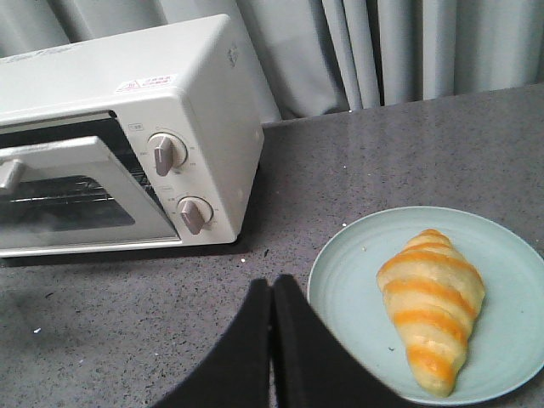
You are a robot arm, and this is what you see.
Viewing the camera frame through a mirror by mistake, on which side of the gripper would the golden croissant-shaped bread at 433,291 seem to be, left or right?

left

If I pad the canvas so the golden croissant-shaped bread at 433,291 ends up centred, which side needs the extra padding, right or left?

right

